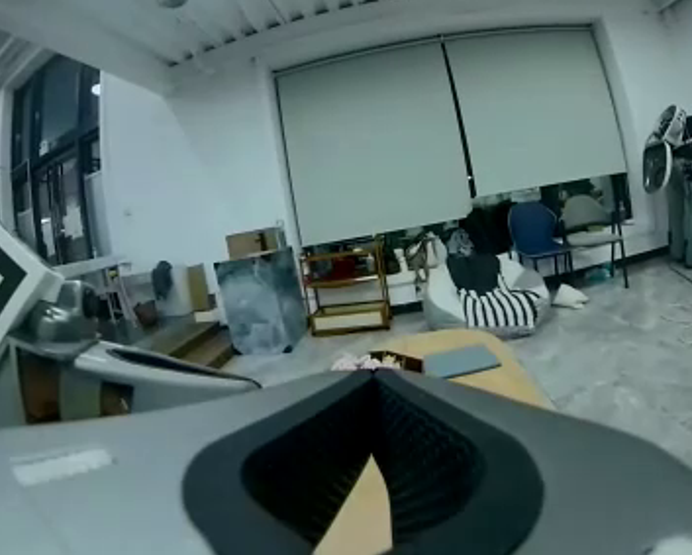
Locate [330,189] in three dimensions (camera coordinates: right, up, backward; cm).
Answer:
(-15.0, 79.3, -260.2)

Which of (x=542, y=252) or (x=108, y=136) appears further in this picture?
(x=108, y=136)

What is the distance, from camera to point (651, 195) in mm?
1812

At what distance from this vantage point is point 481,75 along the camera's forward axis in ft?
6.846

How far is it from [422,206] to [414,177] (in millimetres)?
271

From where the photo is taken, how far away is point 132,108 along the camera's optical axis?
8.554 feet

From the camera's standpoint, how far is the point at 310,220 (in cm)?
270.5

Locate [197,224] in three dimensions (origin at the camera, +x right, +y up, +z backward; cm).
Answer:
(-147.3, 48.4, -275.9)

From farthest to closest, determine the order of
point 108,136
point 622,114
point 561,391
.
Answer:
point 108,136
point 622,114
point 561,391

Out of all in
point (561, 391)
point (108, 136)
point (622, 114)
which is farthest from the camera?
point (108, 136)

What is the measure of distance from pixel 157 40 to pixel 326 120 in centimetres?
171.4

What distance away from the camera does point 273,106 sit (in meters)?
2.432

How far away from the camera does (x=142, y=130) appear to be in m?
2.644

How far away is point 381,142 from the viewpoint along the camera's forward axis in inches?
95.17

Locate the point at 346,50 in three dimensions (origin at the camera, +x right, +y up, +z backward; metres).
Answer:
(-0.039, 2.051, -2.218)

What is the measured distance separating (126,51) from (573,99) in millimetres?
4050

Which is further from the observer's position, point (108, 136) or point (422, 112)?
point (108, 136)

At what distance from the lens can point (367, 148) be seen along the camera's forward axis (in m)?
2.452

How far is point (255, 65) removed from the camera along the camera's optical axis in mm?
2273

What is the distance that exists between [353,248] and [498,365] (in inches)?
79.34

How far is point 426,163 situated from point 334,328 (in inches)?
63.38

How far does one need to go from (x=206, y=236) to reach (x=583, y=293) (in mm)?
3346

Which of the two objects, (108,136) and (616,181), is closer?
(616,181)
